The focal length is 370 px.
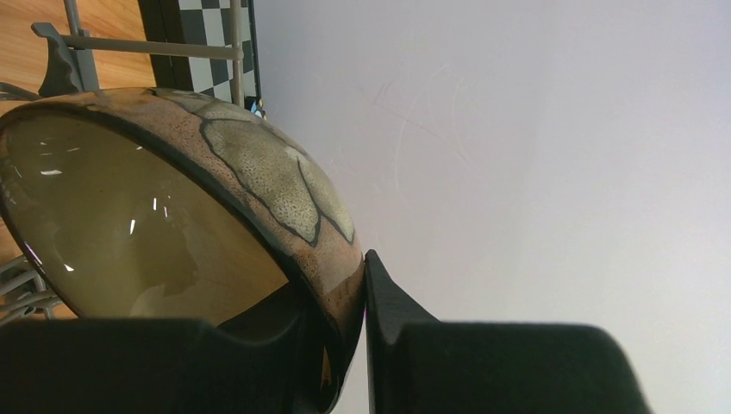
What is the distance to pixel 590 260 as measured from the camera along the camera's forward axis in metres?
0.528

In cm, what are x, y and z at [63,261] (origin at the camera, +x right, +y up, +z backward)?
(-13.0, -2.5, -16.0)

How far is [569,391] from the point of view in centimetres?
3.1

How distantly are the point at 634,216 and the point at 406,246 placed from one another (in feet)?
1.037

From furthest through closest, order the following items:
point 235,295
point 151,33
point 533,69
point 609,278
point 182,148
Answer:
point 609,278 > point 533,69 > point 151,33 > point 235,295 > point 182,148

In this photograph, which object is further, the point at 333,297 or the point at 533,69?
the point at 533,69

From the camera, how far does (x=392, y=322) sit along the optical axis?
0.247ft

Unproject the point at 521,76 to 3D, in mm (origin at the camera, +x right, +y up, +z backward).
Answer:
(211, 171, -490)

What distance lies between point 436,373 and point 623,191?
1.925ft

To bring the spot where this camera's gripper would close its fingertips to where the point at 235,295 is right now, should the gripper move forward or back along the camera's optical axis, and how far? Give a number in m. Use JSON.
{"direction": "forward", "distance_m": 0.030}

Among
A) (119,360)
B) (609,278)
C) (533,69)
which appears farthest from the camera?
(609,278)

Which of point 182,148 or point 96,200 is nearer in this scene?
point 182,148

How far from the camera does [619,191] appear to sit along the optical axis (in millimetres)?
502

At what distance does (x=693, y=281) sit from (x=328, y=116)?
56.3 centimetres

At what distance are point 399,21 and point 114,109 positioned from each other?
1.558 feet

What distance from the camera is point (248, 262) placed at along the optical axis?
0.172 meters

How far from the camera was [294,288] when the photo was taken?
9.3cm

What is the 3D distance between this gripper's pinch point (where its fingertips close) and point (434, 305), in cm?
46.5

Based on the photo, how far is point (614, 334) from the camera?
548 mm

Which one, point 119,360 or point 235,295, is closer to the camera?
point 119,360

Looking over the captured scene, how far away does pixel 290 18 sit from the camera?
51.4 centimetres

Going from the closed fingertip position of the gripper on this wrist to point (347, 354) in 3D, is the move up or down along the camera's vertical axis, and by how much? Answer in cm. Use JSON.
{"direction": "down", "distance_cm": 2.5}

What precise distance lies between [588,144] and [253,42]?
459 millimetres

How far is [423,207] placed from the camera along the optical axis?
546 millimetres

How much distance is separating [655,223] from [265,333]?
0.606m

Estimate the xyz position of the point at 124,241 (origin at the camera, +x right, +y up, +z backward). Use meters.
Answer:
(-0.110, -0.017, -0.170)

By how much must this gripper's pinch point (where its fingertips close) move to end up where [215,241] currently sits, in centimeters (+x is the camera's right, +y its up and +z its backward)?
(-6.3, 0.3, -2.5)
